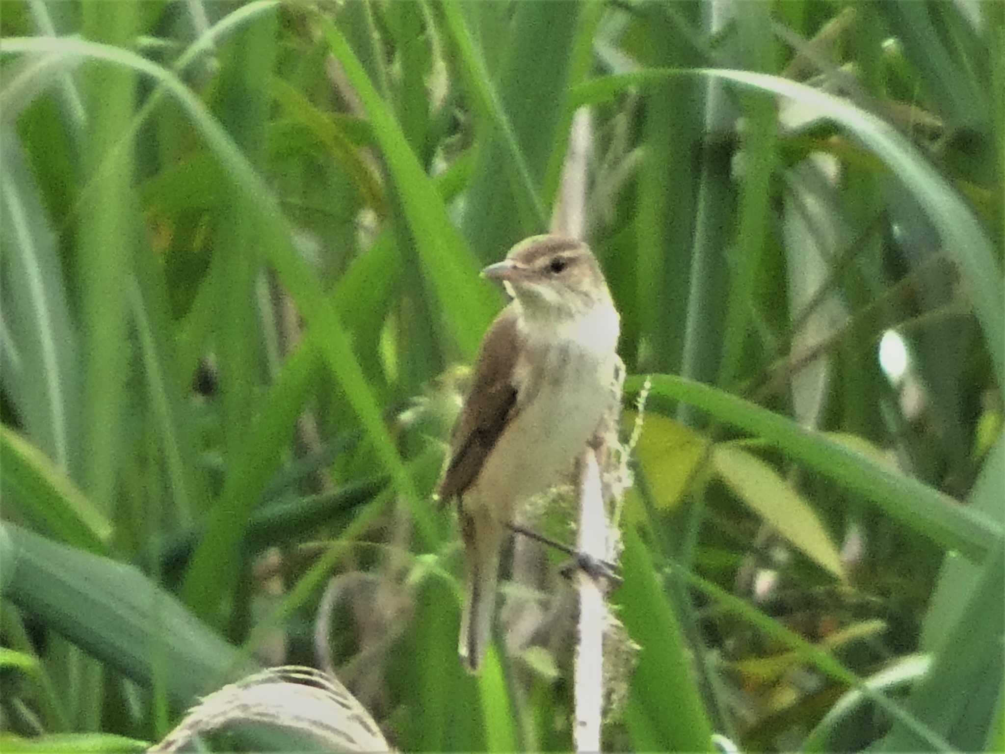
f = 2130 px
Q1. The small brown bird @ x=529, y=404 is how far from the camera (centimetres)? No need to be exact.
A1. 89

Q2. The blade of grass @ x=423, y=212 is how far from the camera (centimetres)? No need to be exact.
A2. 76

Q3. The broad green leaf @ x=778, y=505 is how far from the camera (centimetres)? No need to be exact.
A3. 83

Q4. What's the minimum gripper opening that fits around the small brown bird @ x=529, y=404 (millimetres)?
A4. 55

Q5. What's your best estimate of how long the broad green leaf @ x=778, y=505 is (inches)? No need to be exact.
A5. 3

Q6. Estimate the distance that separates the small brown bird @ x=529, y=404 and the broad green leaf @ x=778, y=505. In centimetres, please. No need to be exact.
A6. 12

